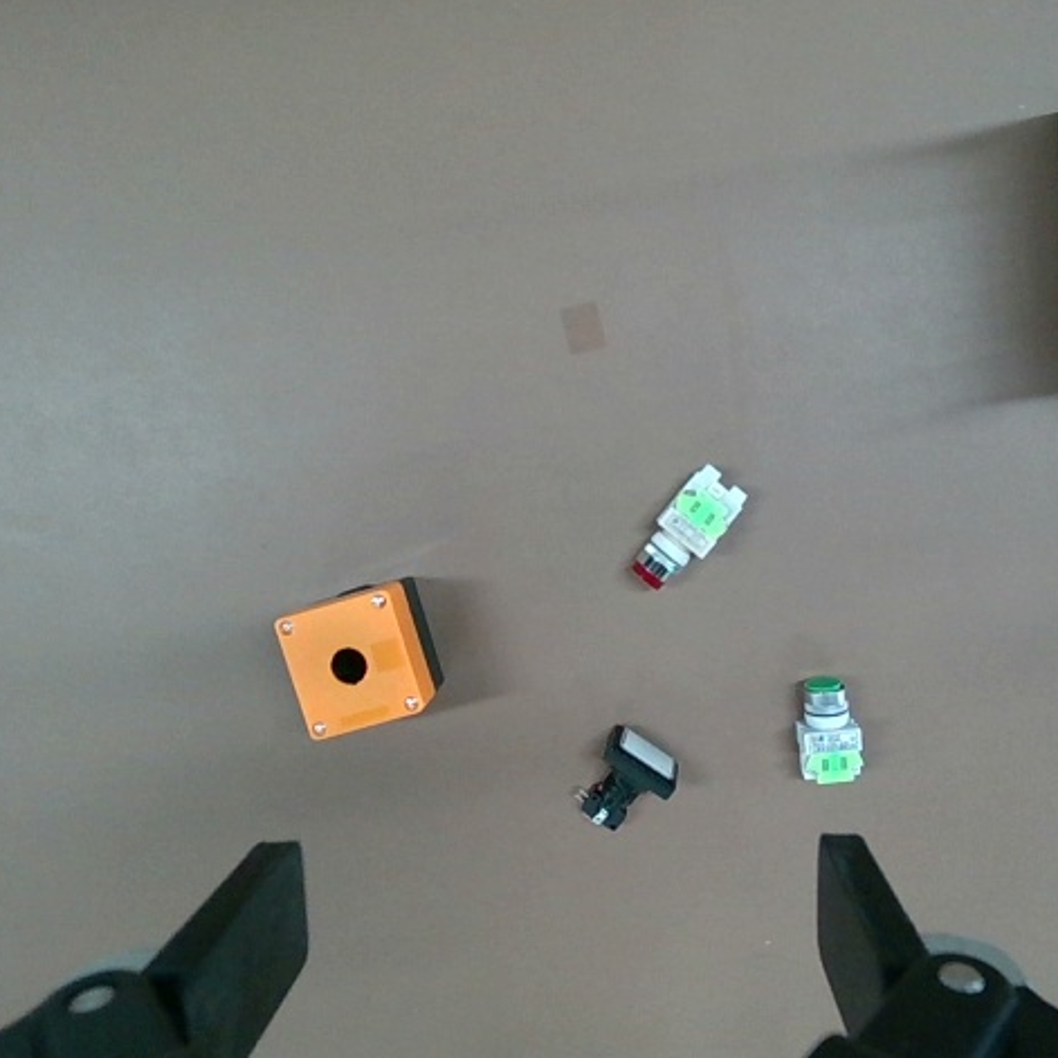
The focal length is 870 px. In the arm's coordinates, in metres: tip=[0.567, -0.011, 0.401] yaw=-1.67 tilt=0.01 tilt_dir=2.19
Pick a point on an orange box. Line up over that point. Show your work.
Orange box: at (358, 652)
Going straight down, the gripper lands at: (614, 563)
Gap right in the picture ≈ -0.153 m
Gap up in the picture ≈ -0.042 m
Picture right, in the arm's axes = (cos(yaw), sin(yaw)) = (cos(-1.67), sin(-1.67)) = (-0.099, -0.995)
Picture up, in the arm's axes = (-sin(yaw), cos(yaw)) = (0.995, -0.099)
Move = gap right × picture right + gap up × picture up = -0.153 × (-0.099, -0.995) + (-0.042) × (0.995, -0.099) = (-0.027, 0.156) m
New position = tip + move = (0.567, -0.011) + (-0.027, 0.156) = (0.540, 0.145) m
Distance to move = √((-0.027)² + 0.156²) = 0.158 m
Lined up before the move (within 0.02 m)? 0.158 ≥ 0.02, so no
